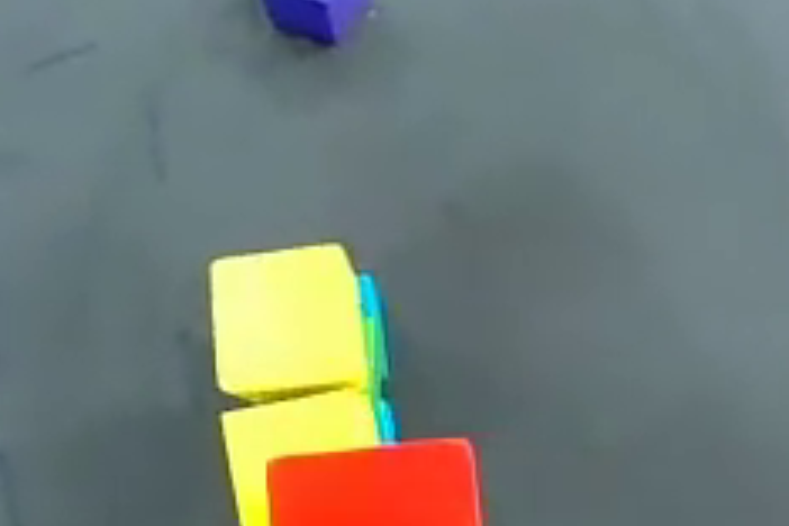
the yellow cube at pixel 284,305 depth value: 15.3 centimetres.
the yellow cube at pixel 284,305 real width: 3.3 centimetres.
